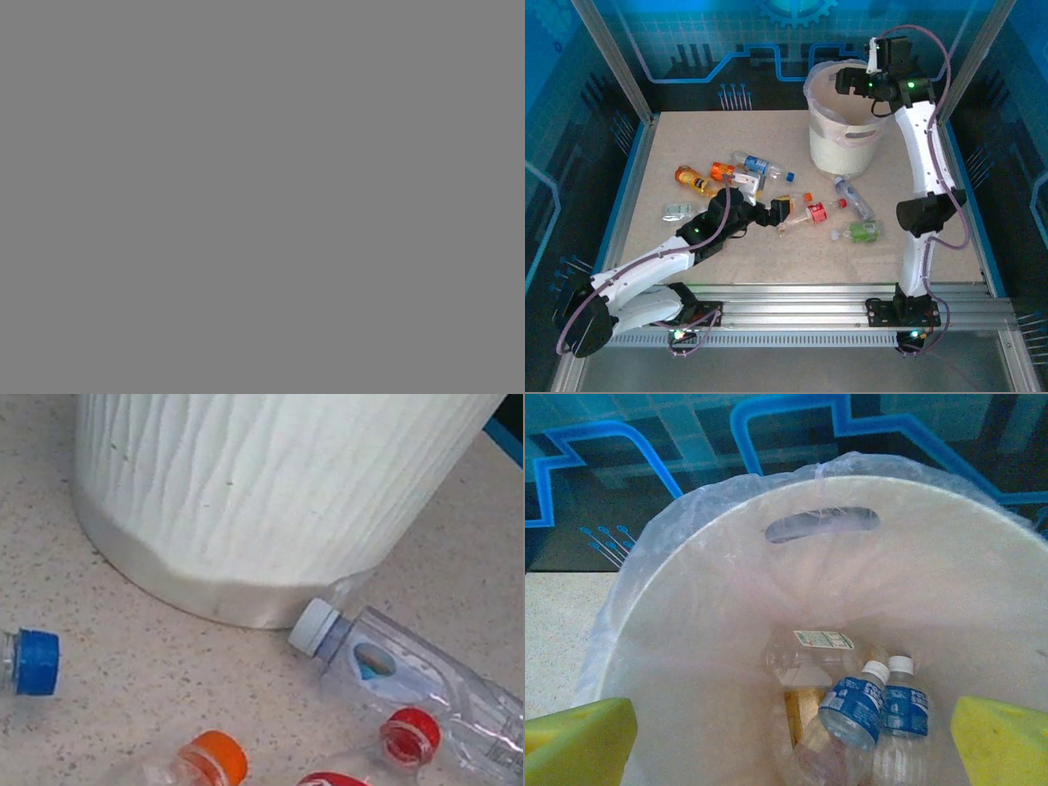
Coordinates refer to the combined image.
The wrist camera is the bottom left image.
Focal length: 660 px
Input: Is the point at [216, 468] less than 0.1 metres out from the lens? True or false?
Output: False.
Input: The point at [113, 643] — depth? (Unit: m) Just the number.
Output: 0.369
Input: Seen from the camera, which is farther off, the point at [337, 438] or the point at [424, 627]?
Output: point at [424, 627]
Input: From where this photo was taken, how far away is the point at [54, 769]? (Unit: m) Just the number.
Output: 0.304
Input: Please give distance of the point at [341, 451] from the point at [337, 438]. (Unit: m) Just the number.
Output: 0.008
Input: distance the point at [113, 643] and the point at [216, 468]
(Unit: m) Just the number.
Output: 0.116
